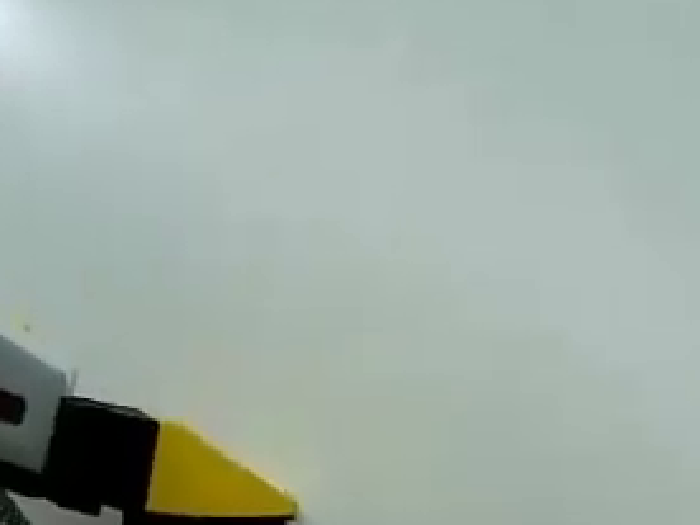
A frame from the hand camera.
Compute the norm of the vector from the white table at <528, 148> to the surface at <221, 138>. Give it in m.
0.115 meters
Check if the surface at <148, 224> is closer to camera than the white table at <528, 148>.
no
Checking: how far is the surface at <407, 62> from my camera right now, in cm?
19.7 centimeters
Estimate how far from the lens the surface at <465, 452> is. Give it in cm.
13.5 centimeters
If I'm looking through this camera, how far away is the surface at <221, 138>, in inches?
8.1 inches
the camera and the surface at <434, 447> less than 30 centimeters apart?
yes
